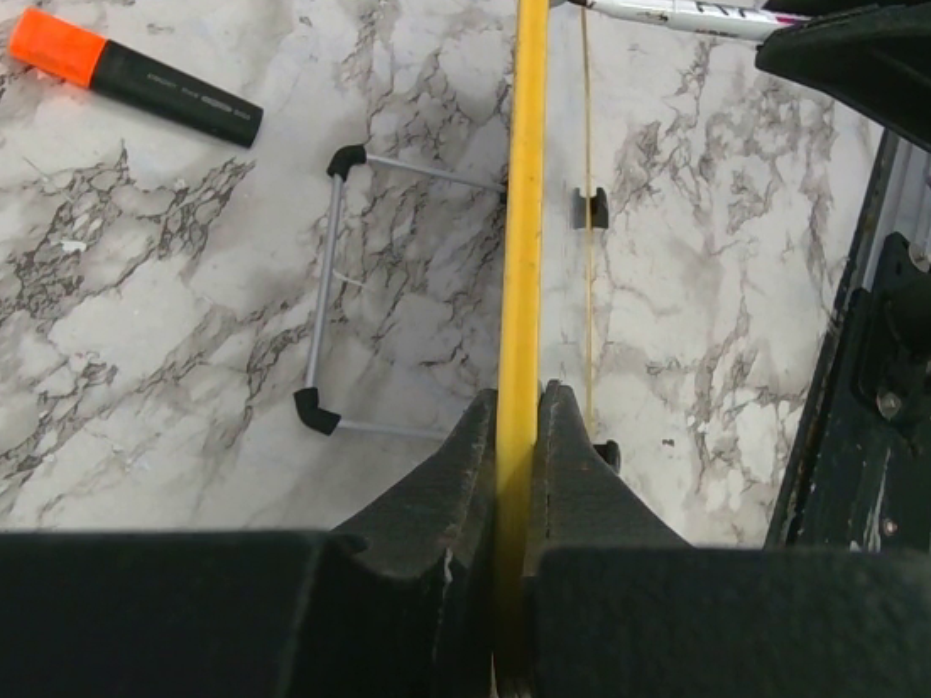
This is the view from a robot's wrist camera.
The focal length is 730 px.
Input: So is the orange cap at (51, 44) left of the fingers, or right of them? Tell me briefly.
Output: The orange cap at (51, 44) lies to the gripper's left.
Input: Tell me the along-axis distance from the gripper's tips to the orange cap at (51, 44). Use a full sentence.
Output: The forward distance from the fingertips along the tool axis to the orange cap at (51, 44) is 21.4 cm.
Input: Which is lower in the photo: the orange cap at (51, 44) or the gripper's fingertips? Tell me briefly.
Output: The gripper's fingertips are lower in the photo.
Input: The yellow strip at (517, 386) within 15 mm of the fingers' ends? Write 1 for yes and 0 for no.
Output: 0
